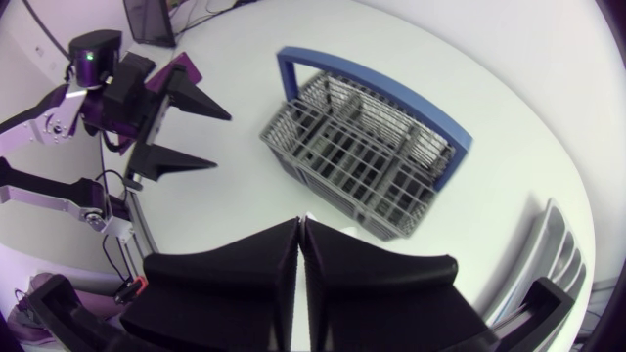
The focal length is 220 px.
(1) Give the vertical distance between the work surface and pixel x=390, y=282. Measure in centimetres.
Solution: 30.2 centimeters
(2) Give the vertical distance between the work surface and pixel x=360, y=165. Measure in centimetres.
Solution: 11.1 centimeters
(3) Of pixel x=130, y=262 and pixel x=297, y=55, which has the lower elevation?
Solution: Pixel x=130, y=262
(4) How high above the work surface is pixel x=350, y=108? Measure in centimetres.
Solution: 11.4 centimeters
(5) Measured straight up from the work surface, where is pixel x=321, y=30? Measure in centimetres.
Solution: 0.0 centimeters
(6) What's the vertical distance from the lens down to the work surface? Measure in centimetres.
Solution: 35.1 centimeters
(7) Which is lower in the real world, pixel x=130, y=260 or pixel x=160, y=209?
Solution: Pixel x=160, y=209
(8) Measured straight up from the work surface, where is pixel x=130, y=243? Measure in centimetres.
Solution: 3.5 centimeters
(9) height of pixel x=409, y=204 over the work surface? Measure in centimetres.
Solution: 11.6 centimeters
